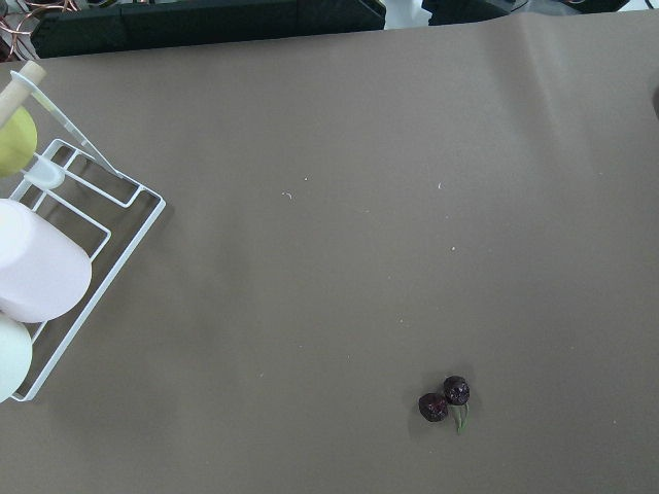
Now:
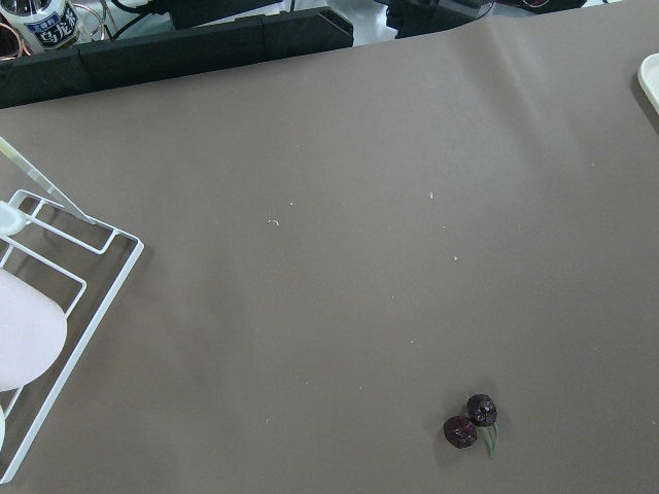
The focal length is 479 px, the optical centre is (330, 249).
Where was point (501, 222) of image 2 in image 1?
[502, 219]
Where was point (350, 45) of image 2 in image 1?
[381, 28]
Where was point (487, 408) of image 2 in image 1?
[461, 389]
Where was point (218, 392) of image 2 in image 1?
[220, 345]
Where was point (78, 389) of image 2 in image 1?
[96, 327]
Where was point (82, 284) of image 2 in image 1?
[107, 233]
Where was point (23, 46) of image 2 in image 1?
[69, 0]
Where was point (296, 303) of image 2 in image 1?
[299, 273]
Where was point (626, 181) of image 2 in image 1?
[631, 193]
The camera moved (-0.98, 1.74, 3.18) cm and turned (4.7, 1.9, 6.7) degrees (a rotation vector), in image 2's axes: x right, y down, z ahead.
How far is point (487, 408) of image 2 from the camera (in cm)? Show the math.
In image 1: (461, 389)
Lens distortion: small
Without the rotation = (461, 389) rotated by (-4.7, -1.9, -6.7) degrees = (465, 415)
Disparity in x = 465 − 487 = -22 px
Pixels from centre = 465 − 330 = 135 px
Depth = (focal length × move right − pixels from centre × move ahead) / disparity = (479 × (-0.98) − 135 × 3.18) / (-22) = (-469.42 − 429.3) / (-22) = -898.72 / (-22) = 40.9 cm
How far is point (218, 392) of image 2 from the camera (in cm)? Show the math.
In image 1: (220, 345)
Lens distortion: small
Without the rotation = (220, 345) rotated by (-4.7, -1.9, -6.7) degrees = (215, 401)
Disparity in y = 401 − 392 = 9 px, too small to triangulate
Estimated depth ≈ 41.9 cm
